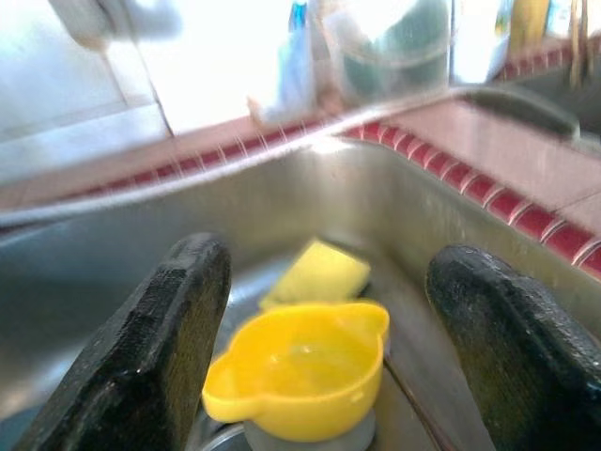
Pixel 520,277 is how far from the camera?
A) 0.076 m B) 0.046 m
A)
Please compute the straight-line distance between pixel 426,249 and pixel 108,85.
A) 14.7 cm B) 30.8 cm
B)
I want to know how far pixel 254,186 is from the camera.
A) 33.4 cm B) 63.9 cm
A)
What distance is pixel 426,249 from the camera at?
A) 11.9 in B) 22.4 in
A)
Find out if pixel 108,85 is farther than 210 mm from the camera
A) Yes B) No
A)
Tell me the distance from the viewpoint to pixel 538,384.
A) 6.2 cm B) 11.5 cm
A)
